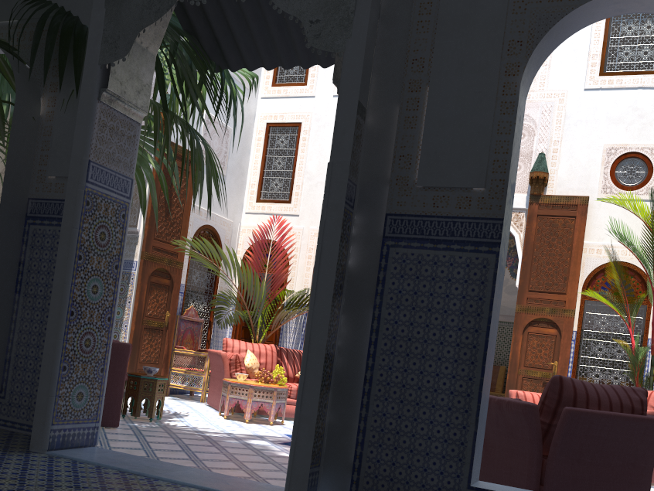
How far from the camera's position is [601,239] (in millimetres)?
6672

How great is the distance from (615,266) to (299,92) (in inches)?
169

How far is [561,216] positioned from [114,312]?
504cm

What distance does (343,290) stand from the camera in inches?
103

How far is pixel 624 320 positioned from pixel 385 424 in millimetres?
4155

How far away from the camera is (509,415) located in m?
2.90

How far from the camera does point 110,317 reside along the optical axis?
3005mm

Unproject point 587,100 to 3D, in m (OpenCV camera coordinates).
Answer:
(2.62, -1.44, 7.02)

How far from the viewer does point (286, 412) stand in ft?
20.1

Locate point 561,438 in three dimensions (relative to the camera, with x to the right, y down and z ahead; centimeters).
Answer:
(98, 80, 272)

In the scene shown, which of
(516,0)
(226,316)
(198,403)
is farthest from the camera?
(226,316)

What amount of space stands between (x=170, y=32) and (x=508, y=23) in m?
1.85

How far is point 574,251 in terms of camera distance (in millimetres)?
6678

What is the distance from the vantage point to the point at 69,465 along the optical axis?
2504mm

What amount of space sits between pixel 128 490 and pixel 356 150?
149 centimetres

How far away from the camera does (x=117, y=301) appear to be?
9.98ft

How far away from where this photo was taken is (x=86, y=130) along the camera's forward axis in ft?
9.52

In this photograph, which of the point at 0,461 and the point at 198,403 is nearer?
the point at 0,461

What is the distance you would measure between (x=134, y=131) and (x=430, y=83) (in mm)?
1341

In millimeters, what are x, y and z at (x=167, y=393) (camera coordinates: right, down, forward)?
(-1663, 1533, 6958)

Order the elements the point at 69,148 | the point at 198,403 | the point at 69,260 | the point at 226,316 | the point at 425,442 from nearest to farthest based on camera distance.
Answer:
the point at 425,442, the point at 69,260, the point at 69,148, the point at 198,403, the point at 226,316
